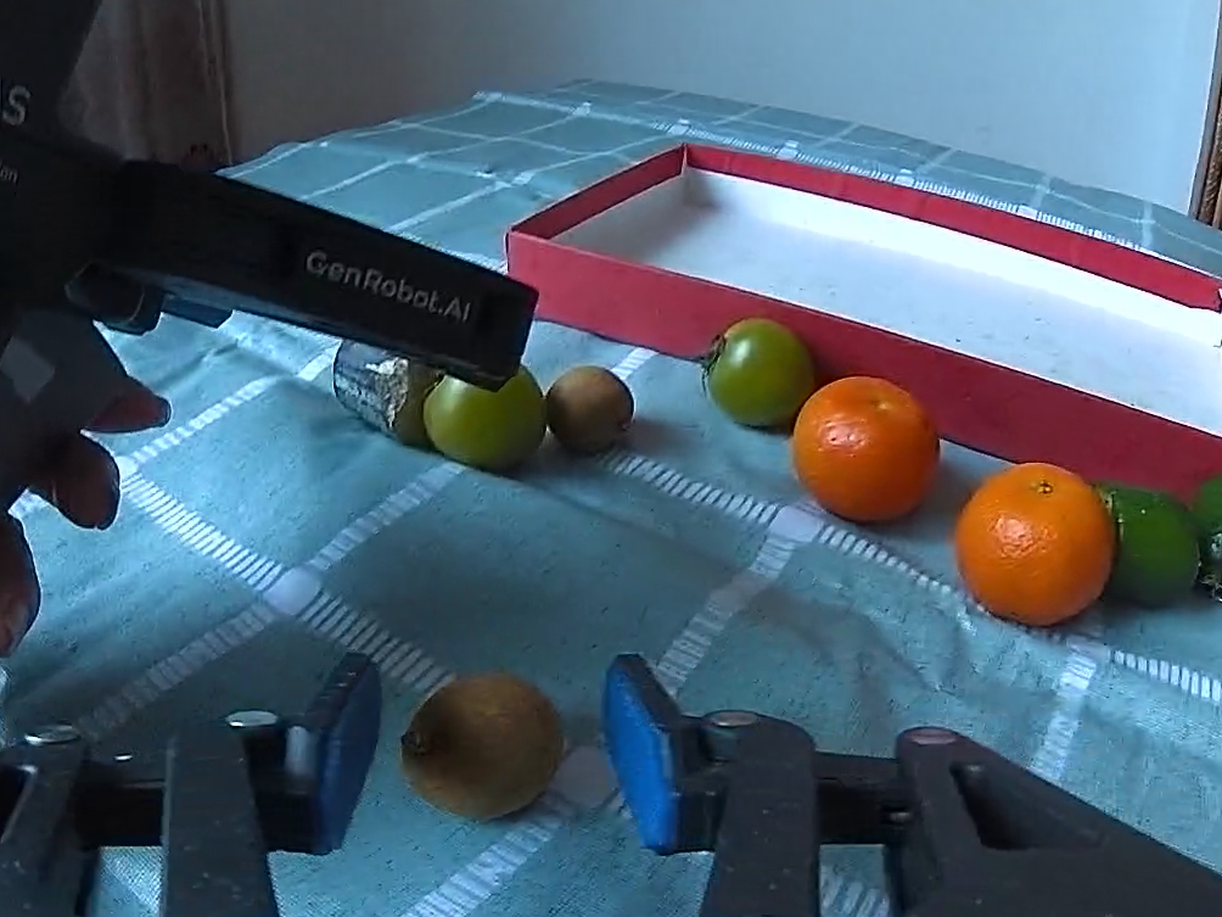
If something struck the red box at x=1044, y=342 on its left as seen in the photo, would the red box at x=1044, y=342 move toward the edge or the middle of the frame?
the edge
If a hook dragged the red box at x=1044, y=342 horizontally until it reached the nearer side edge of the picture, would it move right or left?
right
